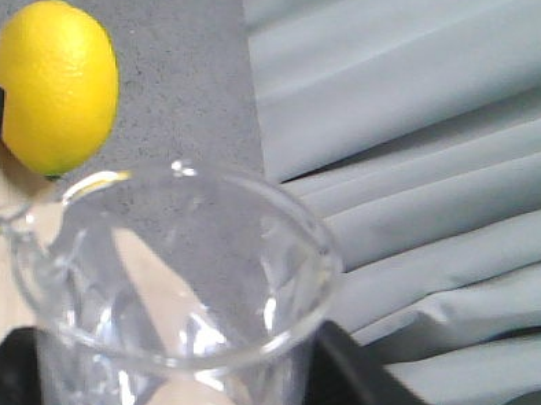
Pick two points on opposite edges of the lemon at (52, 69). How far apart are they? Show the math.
Physical size ≈ 8.1 cm
Edges: (39, 2), (72, 168)
Size in the image = √((72 − 39)² + (168 − 2)²) = 169 px
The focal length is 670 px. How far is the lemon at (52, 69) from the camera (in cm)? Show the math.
Distance from the camera = focal length × physical size ÷ size in the image = 670 × 8.1 ÷ 169 = 32.1 cm
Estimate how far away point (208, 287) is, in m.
0.120
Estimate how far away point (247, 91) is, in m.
0.719
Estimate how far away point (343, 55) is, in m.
0.703
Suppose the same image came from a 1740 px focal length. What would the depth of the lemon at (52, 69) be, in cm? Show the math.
Distance from the camera = focal length × physical size ÷ size in the image = 1740 × 8.1 ÷ 169 = 83.4 cm
